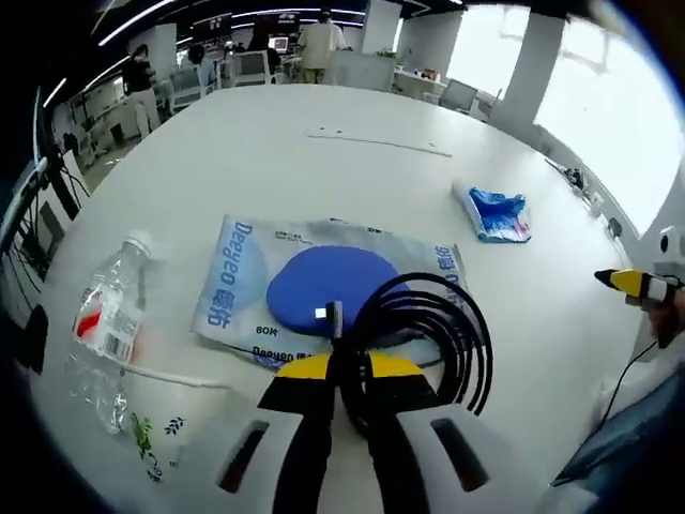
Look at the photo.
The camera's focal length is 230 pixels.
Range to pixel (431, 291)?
173 mm.

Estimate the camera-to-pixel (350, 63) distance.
1087 mm.

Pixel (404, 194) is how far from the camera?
281 mm.

